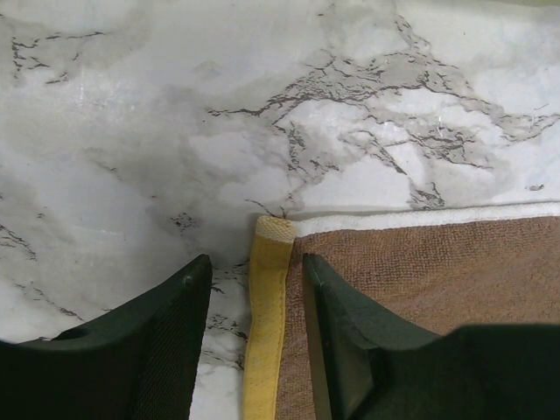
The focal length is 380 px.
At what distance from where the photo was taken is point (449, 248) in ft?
0.58

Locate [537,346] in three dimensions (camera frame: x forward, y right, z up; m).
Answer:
(0.033, 0.023, -0.012)

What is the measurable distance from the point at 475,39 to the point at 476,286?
0.11 metres

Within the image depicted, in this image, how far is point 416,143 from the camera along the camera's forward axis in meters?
0.16

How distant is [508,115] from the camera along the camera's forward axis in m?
0.17

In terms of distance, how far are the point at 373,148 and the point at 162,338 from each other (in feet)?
0.36

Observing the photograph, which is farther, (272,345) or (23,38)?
(272,345)

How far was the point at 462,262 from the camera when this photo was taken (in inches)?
7.18

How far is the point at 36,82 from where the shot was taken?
0.12m

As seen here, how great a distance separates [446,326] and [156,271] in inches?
5.74

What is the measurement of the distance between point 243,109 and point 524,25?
0.394ft

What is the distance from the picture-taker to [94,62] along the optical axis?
0.12 metres

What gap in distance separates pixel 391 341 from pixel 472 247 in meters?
0.14

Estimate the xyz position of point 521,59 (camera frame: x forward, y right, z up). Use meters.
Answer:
(0.159, 0.101, 0.063)

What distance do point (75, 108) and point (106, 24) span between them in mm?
29

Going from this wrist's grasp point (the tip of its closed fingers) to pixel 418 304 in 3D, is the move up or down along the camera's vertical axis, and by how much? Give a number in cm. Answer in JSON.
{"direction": "down", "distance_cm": 2.6}

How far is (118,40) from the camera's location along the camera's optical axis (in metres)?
0.12

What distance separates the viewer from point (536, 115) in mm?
168

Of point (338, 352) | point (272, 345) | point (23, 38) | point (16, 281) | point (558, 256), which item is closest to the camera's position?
point (338, 352)

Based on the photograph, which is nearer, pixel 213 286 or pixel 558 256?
pixel 213 286

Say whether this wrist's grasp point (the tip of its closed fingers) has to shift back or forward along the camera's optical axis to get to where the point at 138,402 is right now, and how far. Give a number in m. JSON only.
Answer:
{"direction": "back", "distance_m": 0.081}

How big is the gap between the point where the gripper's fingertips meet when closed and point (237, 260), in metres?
0.01

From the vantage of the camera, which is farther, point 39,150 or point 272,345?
point 272,345

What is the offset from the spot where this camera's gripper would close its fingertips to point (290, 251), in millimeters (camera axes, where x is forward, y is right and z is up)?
(6, 14, 3)

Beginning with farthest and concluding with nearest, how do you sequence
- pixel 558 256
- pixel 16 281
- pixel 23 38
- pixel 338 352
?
pixel 558 256, pixel 16 281, pixel 23 38, pixel 338 352

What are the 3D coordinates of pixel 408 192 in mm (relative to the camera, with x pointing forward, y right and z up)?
(164, 55, 7)

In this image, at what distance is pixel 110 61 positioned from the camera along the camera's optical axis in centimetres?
12.3
